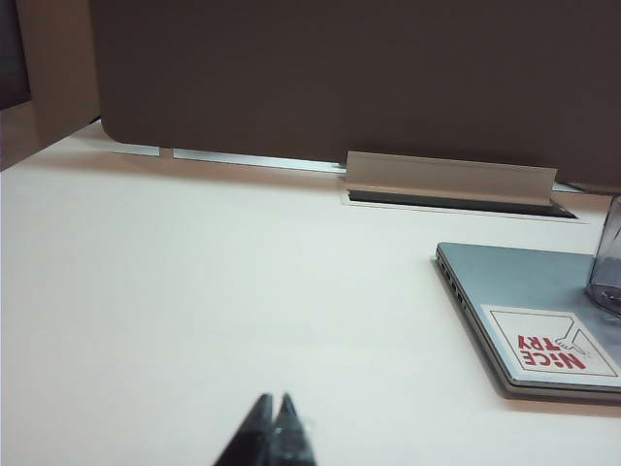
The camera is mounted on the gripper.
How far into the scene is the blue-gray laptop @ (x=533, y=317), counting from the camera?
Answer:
40.7 centimeters
